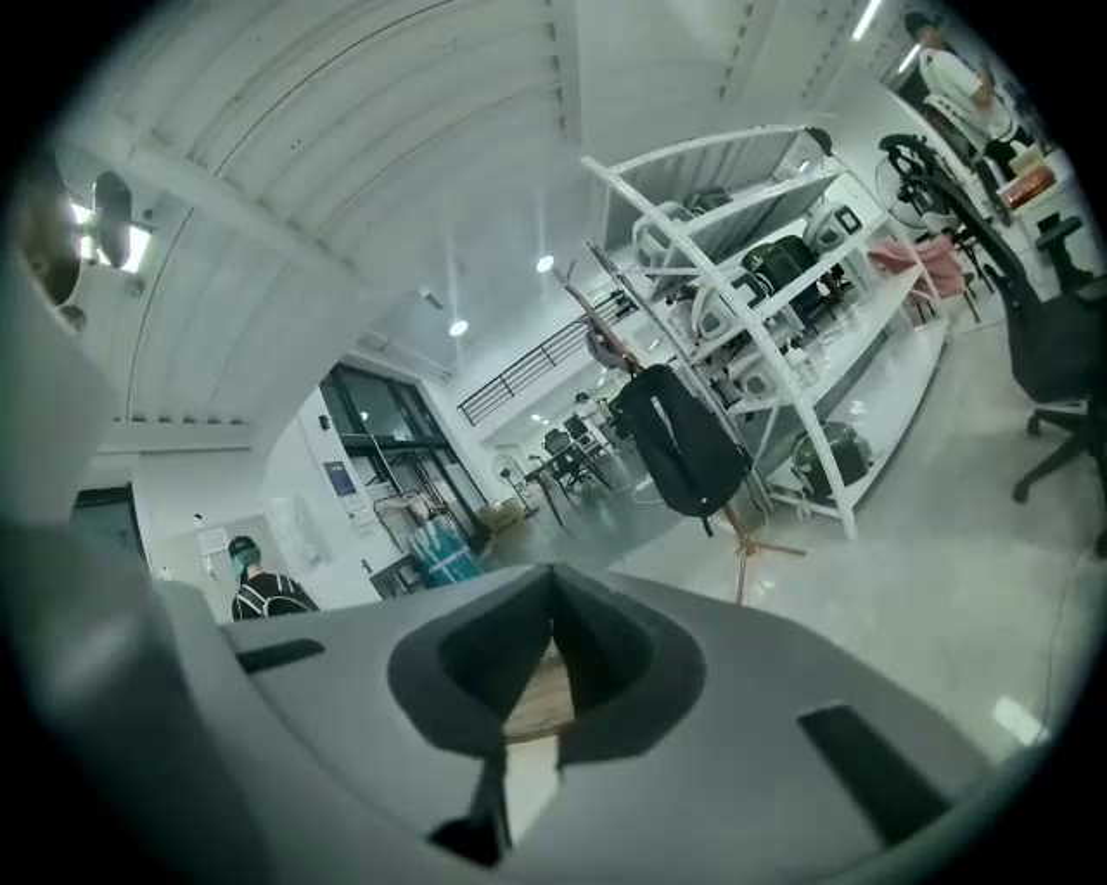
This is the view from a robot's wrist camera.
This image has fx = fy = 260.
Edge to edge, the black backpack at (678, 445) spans 0.310m.
